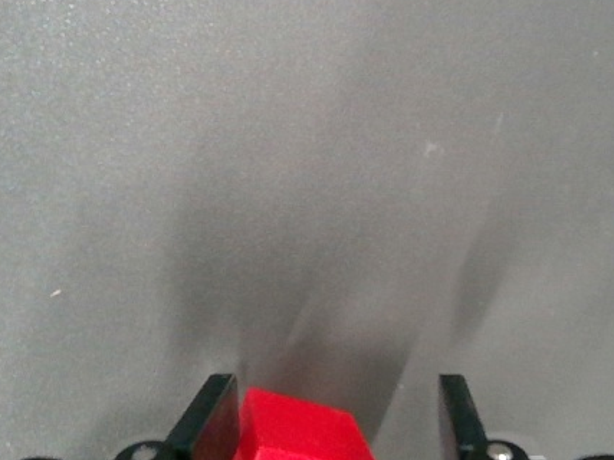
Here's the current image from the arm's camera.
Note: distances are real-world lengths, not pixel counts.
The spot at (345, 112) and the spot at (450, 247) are 56 millimeters apart.
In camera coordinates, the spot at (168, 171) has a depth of 162 millimeters.
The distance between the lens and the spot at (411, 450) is 187 millimeters.
